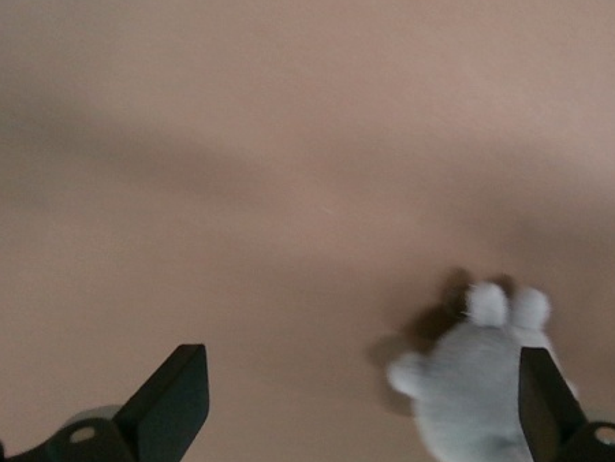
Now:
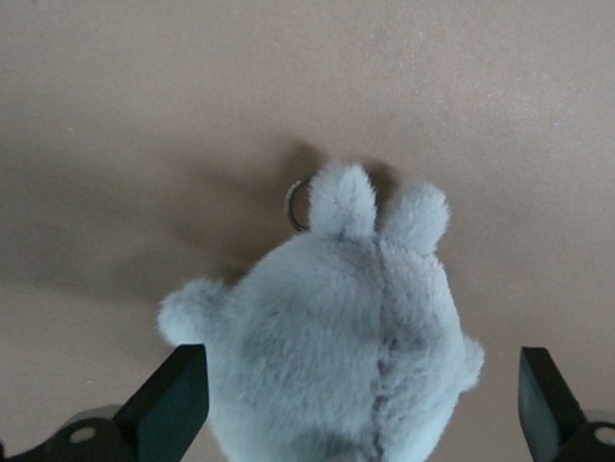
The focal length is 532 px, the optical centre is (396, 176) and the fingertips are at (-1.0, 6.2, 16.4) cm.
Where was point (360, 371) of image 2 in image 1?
[509, 402]
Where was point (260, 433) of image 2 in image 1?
[457, 438]
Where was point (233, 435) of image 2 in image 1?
[440, 440]
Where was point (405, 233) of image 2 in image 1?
[523, 319]
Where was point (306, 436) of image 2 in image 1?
[484, 439]
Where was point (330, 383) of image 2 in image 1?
[493, 409]
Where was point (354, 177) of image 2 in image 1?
[492, 291]
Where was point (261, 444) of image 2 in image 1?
[458, 445]
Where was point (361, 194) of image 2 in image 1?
[497, 300]
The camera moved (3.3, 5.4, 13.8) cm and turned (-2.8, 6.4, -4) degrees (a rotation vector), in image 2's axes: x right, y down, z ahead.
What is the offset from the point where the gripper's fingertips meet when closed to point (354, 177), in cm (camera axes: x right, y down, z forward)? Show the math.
Match in image 1: (492, 291)
Lens distortion: small
Without the rotation = (492, 291) rotated by (2.8, -6.4, 4) degrees = (424, 267)
Shift in y = 267 - 177 = 90 px
Pixels from centre = 267 - 176 = 91 px
Depth = (focal length * move down - pixels from centre * move ahead) / shift = (532 * 5.4 - 91 * 13.8) / 90 = (2872.8 - 1255.8) / 90 = 1617 / 90 = 18.0 cm
Right of the camera = (x - centre x) * depth / focal length = (354 - 396) * 18.0 / 532 = -1.4 cm
Down from the camera = (y - centre y) * depth / focal length = (177 - 176) * 18.0 / 532 = 0.0 cm
From the fingertips = (right, down, depth) - fingertips = (-1.4, 0.0, 18.0) - (-1.0, 6.2, 16.4) = (-0.4, -6.2, 1.6) cm
Between the fingers? no
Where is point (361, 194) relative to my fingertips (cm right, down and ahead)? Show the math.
Match in image 1: (497, 300)
Lens distortion: small
Without the rotation = (497, 300) rotated by (2.8, -6.4, 4) degrees = (428, 276)
Shift in y = 276 - 194 = 82 px
Pixels from centre = 276 - 176 = 100 px
Depth = (focal length * move down - pixels from centre * move ahead) / shift = (532 * 5.4 - 100 * 13.8) / 82 = (2872.8 - 1380) / 82 = 1492.8 / 82 = 18.2 cm
Right of the camera = (x - centre x) * depth / focal length = (361 - 396) * 18.2 / 532 = -1.2 cm
Down from the camera = (y - centre y) * depth / focal length = (194 - 176) * 18.2 / 532 = 0.6 cm
From the fingertips = (right, down, depth) - fingertips = (-1.2, 0.6, 18.2) - (-1.0, 6.2, 16.4) = (-0.2, -5.6, 1.8) cm
Between the fingers? no
